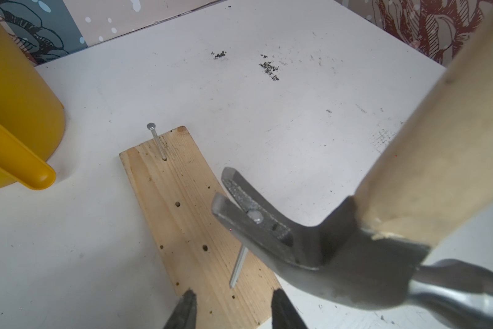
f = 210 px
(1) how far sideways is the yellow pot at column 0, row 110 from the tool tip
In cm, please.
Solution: Left: 21.3 cm.
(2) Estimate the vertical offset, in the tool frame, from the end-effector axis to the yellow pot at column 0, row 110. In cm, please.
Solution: Up: 5.6 cm.
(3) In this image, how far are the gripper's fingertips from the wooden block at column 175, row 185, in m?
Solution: Roughly 0.138 m.
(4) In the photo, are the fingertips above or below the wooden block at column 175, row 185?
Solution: Below.
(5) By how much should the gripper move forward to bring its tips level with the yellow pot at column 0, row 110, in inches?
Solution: Roughly 5.3 in.
